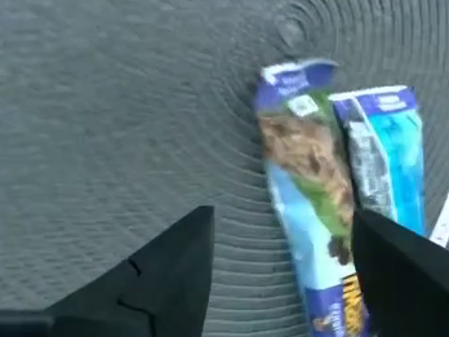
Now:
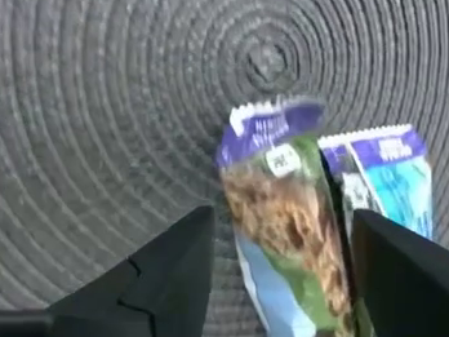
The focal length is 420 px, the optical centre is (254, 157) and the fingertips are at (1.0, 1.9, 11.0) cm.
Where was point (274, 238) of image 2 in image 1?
[297, 164]
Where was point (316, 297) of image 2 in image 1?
[330, 211]
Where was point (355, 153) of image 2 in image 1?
[360, 105]
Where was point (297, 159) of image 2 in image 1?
[314, 105]
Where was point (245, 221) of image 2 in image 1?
[275, 151]
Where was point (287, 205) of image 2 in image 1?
[307, 139]
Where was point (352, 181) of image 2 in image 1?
[358, 127]
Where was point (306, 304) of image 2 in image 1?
[322, 215]
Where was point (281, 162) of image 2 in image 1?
[303, 106]
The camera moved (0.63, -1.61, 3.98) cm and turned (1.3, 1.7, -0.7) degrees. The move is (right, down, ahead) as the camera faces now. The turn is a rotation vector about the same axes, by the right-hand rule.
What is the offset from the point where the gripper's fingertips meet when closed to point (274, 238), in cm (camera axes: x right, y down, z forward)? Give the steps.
In image 1: (297, 164)
Lens distortion: small
Without the rotation = (297, 164) rotated by (-1.3, -1.7, 0.7) degrees = (284, 174)
Disparity in y = 174 - 238 = -64 px
Pixels from centre = 174 - 157 = 17 px
Depth = (focal length · move down - pixels from centre · move ahead) / disparity = (420 · (-1.61) - 17 · 3.98) / (-64) = (-676.2 - 67.66) / (-64) = -743.86 / (-64) = 11.6 cm
Right of the camera = (x - centre x) · depth / focal length = (274 - 254) · 11.6 / 420 = 0.6 cm
Down from the camera = (y - centre y) · depth / focal length = (238 - 157) · 11.6 / 420 = 2.2 cm
Offset = (right, down, depth) - fingertips = (0.6, 2.2, 11.6) - (1.0, 1.9, 11.0) = (-0.4, 0.3, 0.6) cm
If I closed now, would that point be between the fingertips? yes
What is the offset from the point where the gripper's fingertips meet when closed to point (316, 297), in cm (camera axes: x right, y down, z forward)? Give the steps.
In image 1: (330, 211)
Lens distortion: small
Without the rotation = (330, 211) rotated by (-1.3, -1.7, 0.7) degrees = (317, 221)
Disparity in y = 221 - 297 = -76 px
Pixels from centre = 221 - 157 = 64 px
Depth = (focal length · move down - pixels from centre · move ahead) / disparity = (420 · (-1.61) - 64 · 3.98) / (-76) = (-676.2 - 254.72) / (-76) = -930.92 / (-76) = 12.2 cm
Right of the camera = (x - centre x) · depth / focal length = (316 - 254) · 12.2 / 420 = 1.8 cm
Down from the camera = (y - centre y) · depth / focal length = (297 - 157) · 12.2 / 420 = 4.1 cm
Offset = (right, down, depth) - fingertips = (1.8, 4.1, 12.2) - (1.0, 1.9, 11.0) = (0.8, 2.2, 1.2) cm
If I closed now, would that point be between the fingertips? no
